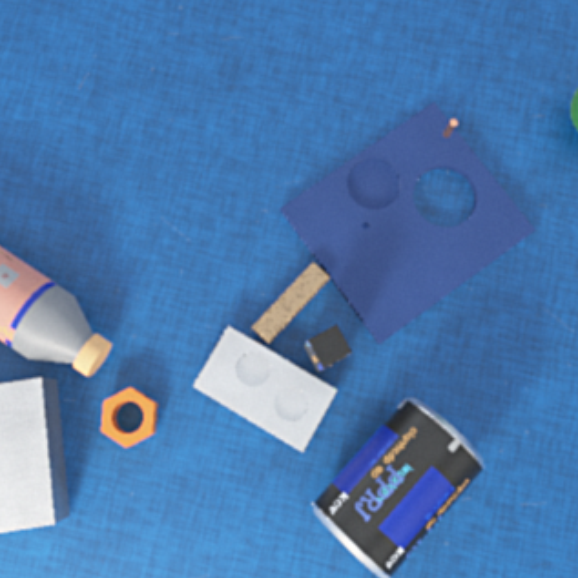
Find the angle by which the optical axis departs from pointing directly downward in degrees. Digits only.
8
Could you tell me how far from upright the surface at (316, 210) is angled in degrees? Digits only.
90
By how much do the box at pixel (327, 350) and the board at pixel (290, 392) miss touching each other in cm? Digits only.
0.5
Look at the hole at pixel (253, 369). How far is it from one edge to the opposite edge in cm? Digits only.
2.7
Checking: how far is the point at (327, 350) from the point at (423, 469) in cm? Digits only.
10.5
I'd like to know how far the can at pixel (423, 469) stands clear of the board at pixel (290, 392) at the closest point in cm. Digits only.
3.1
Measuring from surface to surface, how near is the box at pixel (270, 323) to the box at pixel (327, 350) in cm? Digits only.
2.2
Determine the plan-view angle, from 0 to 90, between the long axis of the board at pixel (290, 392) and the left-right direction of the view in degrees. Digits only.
30
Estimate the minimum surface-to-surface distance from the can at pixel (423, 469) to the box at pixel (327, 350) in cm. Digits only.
5.2
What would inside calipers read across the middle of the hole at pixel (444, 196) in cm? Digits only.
5.2
